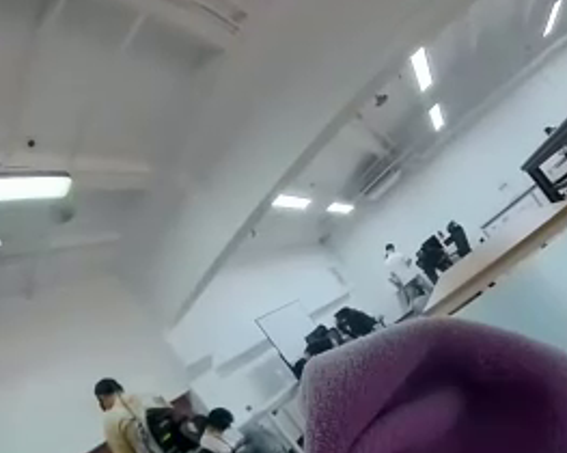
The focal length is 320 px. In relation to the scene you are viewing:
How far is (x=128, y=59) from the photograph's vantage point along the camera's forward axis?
8.495 feet

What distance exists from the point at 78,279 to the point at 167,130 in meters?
1.855

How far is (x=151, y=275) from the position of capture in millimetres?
3648

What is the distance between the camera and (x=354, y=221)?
287.86 inches

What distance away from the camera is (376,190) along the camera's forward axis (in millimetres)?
7068

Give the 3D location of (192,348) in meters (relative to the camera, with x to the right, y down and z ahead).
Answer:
(-1.099, 1.379, 3.631)

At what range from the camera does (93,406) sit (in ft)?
8.230

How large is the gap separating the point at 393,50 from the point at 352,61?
31.4cm

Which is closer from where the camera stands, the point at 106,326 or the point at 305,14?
the point at 305,14

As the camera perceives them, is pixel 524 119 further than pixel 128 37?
Yes

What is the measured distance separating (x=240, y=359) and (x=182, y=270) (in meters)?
1.409

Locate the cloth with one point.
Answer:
(449, 423)

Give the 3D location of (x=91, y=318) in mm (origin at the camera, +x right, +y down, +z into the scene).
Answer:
(-2052, 862, 3188)

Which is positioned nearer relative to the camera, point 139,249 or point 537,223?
point 537,223

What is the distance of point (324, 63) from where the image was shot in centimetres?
255.8

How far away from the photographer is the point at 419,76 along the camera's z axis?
4.224 metres

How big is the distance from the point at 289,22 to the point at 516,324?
2955 millimetres

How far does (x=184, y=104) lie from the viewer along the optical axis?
10.674ft
